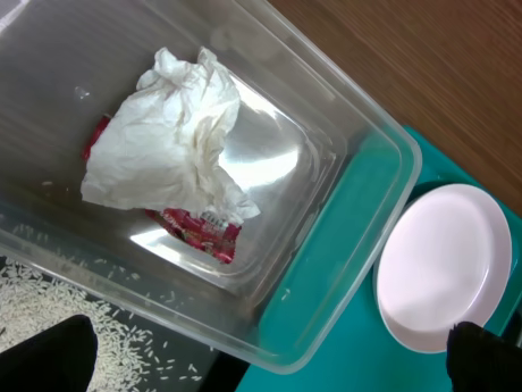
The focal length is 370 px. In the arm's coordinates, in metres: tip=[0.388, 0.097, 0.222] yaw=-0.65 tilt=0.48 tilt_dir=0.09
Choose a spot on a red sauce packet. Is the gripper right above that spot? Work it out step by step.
Red sauce packet: pixel (205, 232)
Where the gripper would land: (182, 218)
Error right in the picture ≈ 0.017 m
Error up in the picture ≈ -0.012 m
Picture right, in the arm's axes = (cos(yaw), sin(yaw)) = (cos(-0.65), sin(-0.65)) = (0.796, -0.605)
Picture up, in the arm's axes = (-sin(yaw), cos(yaw)) = (0.605, 0.796)
Move = error right × picture right + error up × picture up = 0.017 × (0.796, -0.605) + (-0.012) × (0.605, 0.796) = (0.006, -0.020) m
New position = tip + move = (0.388, 0.097) + (0.006, -0.020) = (0.394, 0.077) m
Length of the move = √(0.006² + (-0.020)²) = 0.021 m
Lined up (within 0.02 m)? 0.021 ≥ 0.02, so no
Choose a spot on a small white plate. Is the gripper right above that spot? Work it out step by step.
Small white plate: pixel (443, 266)
Where the gripper would land: (182, 218)
Error right in the picture ≈ 0.291 m
Error up in the picture ≈ -0.078 m
Picture right, in the arm's axes = (cos(yaw), sin(yaw)) = (cos(-0.65), sin(-0.65)) = (0.796, -0.605)
Picture up, in the arm's axes = (-sin(yaw), cos(yaw)) = (0.605, 0.796)
Move = error right × picture right + error up × picture up = 0.291 × (0.796, -0.605) + (-0.078) × (0.605, 0.796) = (0.184, -0.238) m
New position = tip + move = (0.388, 0.097) + (0.184, -0.238) = (0.572, -0.141) m
Length of the move = √(0.184² + (-0.238)²) = 0.301 m
Lined up (within 0.02 m)? 0.301 ≥ 0.02, so no
